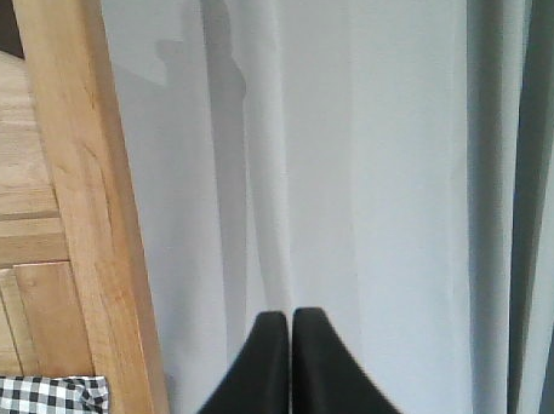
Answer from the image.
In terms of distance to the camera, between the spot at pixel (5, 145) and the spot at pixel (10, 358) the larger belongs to the spot at pixel (10, 358).
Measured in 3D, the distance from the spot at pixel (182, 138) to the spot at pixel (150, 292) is 193 millimeters.
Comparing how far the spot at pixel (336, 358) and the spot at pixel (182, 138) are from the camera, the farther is the spot at pixel (182, 138).
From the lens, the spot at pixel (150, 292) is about 719 millimeters away.
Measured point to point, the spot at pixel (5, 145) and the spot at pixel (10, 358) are 257 millimeters apart.
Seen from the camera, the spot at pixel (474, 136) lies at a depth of 792 millimeters.
